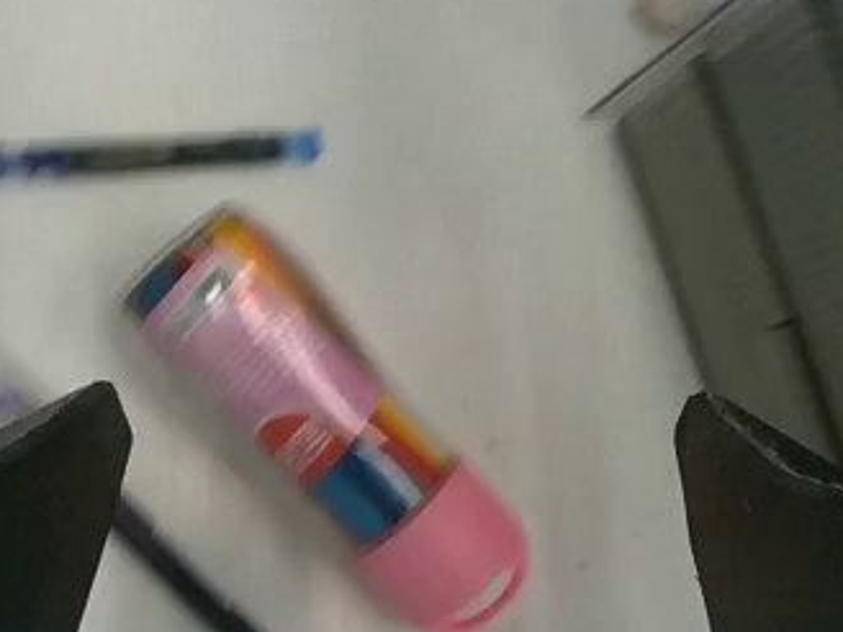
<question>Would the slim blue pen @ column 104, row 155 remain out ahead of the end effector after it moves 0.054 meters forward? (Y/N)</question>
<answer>Y.</answer>
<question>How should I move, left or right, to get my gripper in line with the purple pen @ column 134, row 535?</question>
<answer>Left.</answer>
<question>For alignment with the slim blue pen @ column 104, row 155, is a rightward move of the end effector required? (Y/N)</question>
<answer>N.</answer>
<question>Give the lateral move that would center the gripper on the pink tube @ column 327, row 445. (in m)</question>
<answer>Left by 0.023 meters.</answer>
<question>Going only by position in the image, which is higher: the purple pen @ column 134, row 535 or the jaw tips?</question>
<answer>The jaw tips.</answer>
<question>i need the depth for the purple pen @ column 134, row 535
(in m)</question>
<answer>0.271 meters.</answer>
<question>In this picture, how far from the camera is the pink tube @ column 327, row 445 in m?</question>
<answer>0.259 meters.</answer>
